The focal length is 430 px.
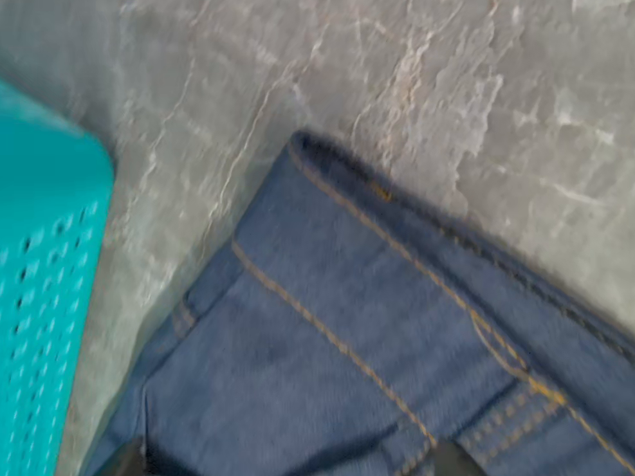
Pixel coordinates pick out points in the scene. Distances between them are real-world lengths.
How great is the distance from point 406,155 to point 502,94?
2.9 centimetres

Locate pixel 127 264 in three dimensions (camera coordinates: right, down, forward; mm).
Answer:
(-80, 10, 177)

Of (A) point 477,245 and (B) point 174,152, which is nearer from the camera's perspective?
(A) point 477,245

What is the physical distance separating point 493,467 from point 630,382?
4.5cm

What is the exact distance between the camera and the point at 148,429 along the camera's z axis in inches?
7.12

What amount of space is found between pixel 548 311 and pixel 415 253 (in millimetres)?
39

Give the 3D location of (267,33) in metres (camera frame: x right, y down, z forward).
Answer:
(-0.016, -0.060, 0.133)

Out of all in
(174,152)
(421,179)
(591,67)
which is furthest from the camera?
(174,152)

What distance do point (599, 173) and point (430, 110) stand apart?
1.75 inches

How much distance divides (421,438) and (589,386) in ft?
0.169

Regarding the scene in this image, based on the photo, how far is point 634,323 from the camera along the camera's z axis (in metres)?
0.121

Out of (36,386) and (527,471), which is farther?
(36,386)

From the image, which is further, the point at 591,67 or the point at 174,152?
the point at 174,152

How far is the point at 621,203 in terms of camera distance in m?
0.115

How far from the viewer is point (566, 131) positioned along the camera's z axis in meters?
0.114

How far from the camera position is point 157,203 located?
6.46 inches

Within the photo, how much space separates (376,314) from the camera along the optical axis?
0.139m

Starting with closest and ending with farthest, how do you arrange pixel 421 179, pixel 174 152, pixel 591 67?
1. pixel 591 67
2. pixel 421 179
3. pixel 174 152

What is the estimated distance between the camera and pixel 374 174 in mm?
132

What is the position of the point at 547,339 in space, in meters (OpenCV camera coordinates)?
(0.064, 0.027, 0.129)

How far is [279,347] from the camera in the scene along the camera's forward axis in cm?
15.2

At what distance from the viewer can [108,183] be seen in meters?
0.163

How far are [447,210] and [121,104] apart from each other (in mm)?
123
